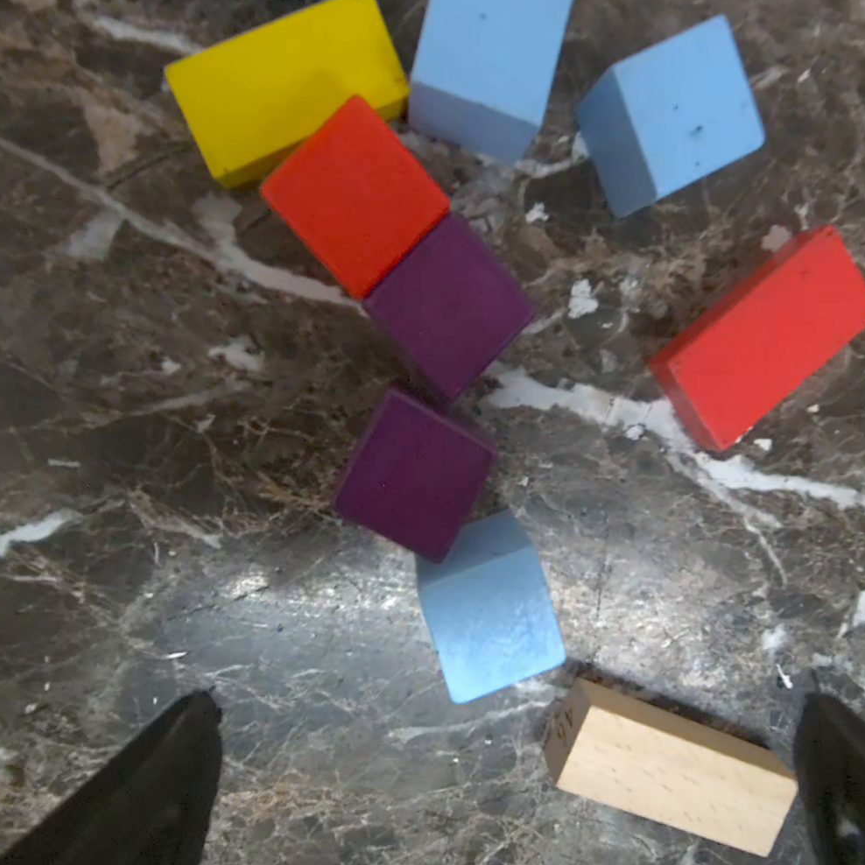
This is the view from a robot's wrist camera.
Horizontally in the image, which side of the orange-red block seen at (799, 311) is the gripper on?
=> left
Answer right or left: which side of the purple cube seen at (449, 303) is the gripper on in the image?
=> right
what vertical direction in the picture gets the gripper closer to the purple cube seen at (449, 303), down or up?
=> up
